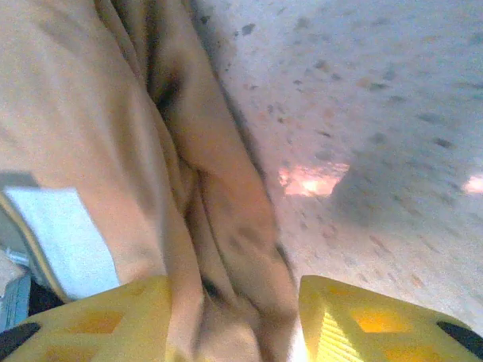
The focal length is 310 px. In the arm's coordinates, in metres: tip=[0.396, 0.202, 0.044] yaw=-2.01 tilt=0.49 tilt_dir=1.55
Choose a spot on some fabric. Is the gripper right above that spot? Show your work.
Fabric: pixel (98, 99)
Spot straight below the gripper: (265, 233)
Error right in the image ≈ -0.042 m
Error up in the image ≈ 0.051 m
Image right, in the arm's axes = (cos(yaw), sin(yaw)) = (cos(-2.01), sin(-2.01)) = (-0.425, -0.905)
Image up, in the arm's axes = (-sin(yaw), cos(yaw)) = (0.905, -0.425)
Move = error right · image right + error up · image up = -0.042 · (-0.425, -0.905) + 0.051 · (0.905, -0.425) = (0.064, 0.016) m
Target = tip + move = (0.396, 0.202) + (0.064, 0.016) = (0.460, 0.218) m
Distance to move = √(0.064² + 0.016²) = 0.066 m
Lined up (within 0.02 m)? 0.066 ≥ 0.02, so no
